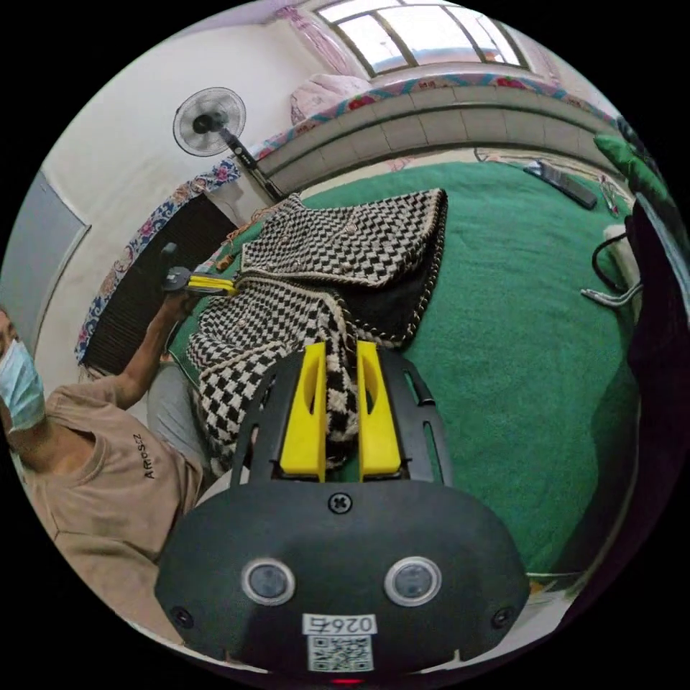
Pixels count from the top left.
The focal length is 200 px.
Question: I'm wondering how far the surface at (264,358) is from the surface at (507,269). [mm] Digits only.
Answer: 384

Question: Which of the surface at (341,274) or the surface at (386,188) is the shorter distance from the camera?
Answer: surface at (341,274)

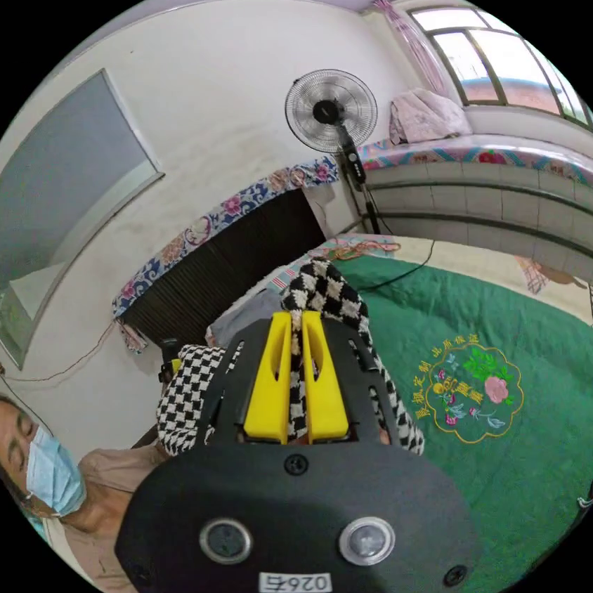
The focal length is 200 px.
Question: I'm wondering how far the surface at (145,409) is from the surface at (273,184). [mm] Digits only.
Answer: 2175

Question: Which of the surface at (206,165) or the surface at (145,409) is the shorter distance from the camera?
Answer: surface at (206,165)

